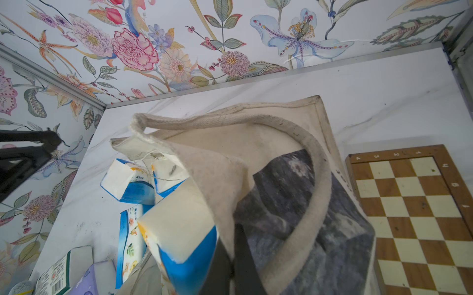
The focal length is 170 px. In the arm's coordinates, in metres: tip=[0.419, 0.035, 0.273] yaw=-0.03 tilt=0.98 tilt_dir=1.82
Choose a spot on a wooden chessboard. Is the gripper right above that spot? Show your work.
Wooden chessboard: pixel (411, 189)
Where the gripper would land: (284, 232)
Offset right in the picture ≈ 0.190 m
Offset up in the picture ≈ 0.055 m
Picture right, in the arm's axes = (cos(yaw), sin(yaw)) = (cos(-0.03), sin(-0.03)) = (1.000, -0.030)
Picture up, in the arm's axes = (-sin(yaw), cos(yaw)) = (0.030, 1.000)
Move = offset right × picture right + offset up × picture up = 0.190 × (1.000, -0.030) + 0.055 × (0.030, 1.000) = (0.192, 0.049) m
New position = tip + move = (0.419, 0.035) + (0.192, 0.049) = (0.611, 0.084) m
Length of the move = √(0.192² + 0.049²) = 0.198 m
Lined up (within 0.02 m)? 0.198 ≥ 0.02, so no
